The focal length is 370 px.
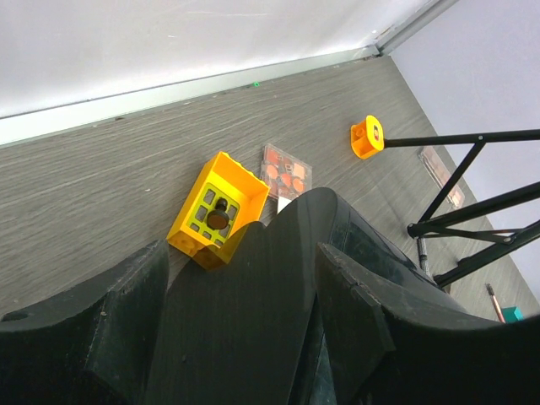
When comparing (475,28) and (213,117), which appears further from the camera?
(475,28)

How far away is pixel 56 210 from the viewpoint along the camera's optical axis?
26.6 centimetres

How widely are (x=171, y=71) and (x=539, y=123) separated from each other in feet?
2.29

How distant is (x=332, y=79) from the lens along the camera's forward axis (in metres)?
0.61

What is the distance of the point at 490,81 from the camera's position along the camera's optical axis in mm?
738

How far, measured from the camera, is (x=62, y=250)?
0.847 feet

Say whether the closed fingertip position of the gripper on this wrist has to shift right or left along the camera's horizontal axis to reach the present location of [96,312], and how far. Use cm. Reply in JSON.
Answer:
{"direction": "left", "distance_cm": 2.5}

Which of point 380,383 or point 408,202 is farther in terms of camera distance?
point 408,202

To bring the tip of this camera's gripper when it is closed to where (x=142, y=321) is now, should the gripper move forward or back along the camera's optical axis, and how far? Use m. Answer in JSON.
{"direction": "back", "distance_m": 0.040}

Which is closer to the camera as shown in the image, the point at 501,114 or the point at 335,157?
the point at 335,157

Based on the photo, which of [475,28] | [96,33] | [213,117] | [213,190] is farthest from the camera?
[475,28]

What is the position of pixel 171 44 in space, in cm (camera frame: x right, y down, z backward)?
(-9.3, -14.9, -33.7)

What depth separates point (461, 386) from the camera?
56 mm

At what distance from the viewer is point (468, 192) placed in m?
0.81

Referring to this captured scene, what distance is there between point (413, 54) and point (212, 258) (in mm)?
712

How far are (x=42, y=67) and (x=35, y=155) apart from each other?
6.6 cm

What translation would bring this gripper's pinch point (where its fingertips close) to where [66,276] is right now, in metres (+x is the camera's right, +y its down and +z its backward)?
(-0.136, 0.035, -0.105)

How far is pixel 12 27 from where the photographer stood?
0.21 metres

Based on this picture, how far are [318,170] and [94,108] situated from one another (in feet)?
0.93

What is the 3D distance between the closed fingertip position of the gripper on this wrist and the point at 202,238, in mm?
166

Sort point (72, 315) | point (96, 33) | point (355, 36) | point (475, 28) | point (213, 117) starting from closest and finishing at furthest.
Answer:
point (72, 315), point (96, 33), point (213, 117), point (355, 36), point (475, 28)

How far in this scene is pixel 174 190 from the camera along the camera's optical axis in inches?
13.37

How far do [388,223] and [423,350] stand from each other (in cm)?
51.4

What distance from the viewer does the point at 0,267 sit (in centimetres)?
23.0

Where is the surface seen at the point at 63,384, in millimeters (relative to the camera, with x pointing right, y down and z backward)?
(-36, 32, -61)

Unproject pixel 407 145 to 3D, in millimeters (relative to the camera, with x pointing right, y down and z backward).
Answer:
(205, -86, -562)

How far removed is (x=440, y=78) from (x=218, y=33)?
592mm
